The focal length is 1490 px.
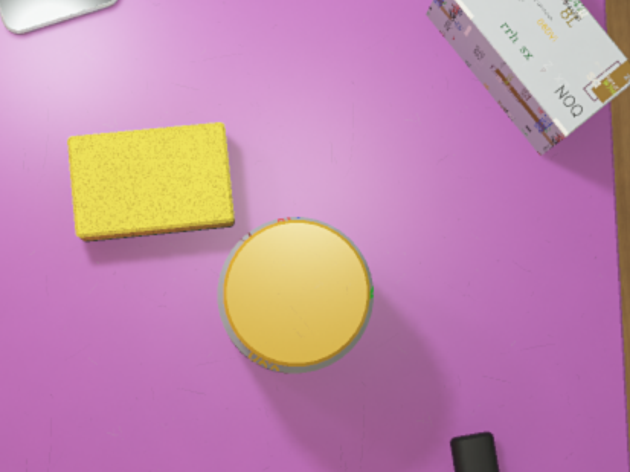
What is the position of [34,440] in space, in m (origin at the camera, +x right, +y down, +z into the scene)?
(-0.171, 0.125, 0.926)

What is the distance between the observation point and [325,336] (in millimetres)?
831

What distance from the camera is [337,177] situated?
94.9cm

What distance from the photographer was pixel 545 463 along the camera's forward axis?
93.8cm

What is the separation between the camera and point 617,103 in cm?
184.7

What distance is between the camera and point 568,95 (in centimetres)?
87.9

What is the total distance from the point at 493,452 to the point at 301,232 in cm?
20.0

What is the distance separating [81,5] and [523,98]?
0.284 metres

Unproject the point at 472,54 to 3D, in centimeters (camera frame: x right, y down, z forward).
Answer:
(9.9, -11.4, 93.0)

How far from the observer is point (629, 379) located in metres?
1.815

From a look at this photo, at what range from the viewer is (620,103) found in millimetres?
1847

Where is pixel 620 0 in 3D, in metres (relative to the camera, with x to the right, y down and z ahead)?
(0.387, -0.298, 1.859)

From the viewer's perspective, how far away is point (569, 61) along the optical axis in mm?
881

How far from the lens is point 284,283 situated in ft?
2.732
